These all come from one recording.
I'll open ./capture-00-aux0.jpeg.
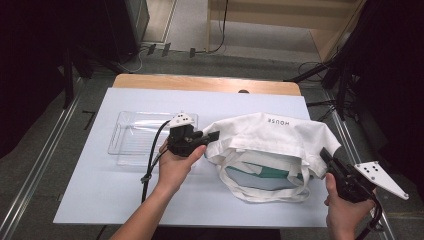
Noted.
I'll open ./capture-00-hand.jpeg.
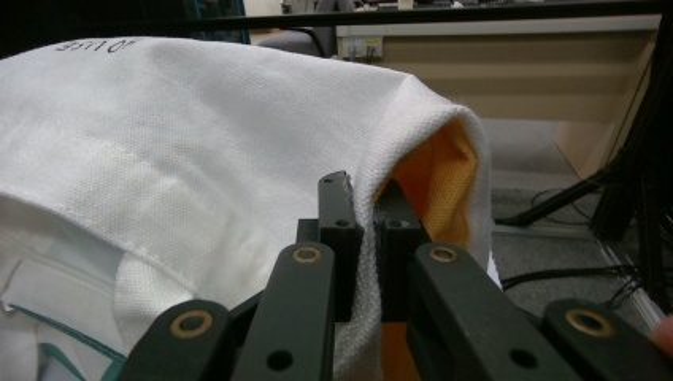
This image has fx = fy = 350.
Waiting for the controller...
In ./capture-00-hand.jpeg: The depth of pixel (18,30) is 4.4 feet.
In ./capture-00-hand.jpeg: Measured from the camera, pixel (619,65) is 4.3 feet away.
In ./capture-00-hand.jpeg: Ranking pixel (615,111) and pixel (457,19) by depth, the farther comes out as pixel (615,111).
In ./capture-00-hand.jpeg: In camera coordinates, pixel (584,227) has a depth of 4.4 feet.
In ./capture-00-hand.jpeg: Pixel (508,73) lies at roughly 4.6 feet from the camera.
